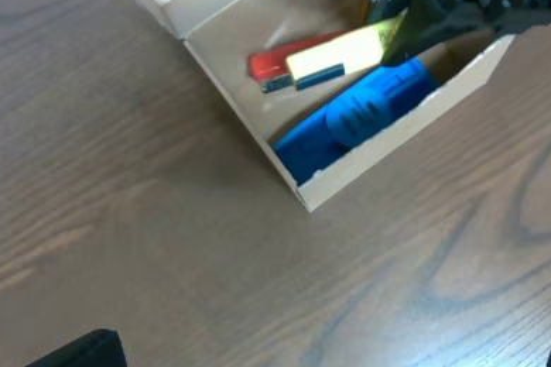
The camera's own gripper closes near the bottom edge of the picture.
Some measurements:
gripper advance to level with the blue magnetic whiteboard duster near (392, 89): 0.305 m.
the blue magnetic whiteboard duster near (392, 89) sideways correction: 0.050 m to the right.
